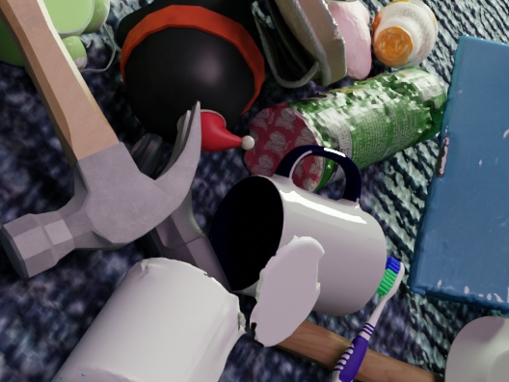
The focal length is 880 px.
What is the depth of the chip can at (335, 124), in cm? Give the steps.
Opposite edges: (244, 159), (447, 98)
Real size parallel to the image plane ~ 17.5 cm
Apparent size = sqrt((447 - 244)**2 + (159 - 98)**2) = 212 px
Depth = focal length * real size / apparent size = 880 * 17.5 / 212 = 72.6 cm
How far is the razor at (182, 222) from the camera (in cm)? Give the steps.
Opposite edges: (155, 134), (207, 274)
Real size parallel to the image plane ~ 9.6 cm
Apparent size = sqrt((207 - 155)**2 + (274 - 134)**2) = 149 px
Depth = focal length * real size / apparent size = 880 * 9.6 / 149 = 56.7 cm
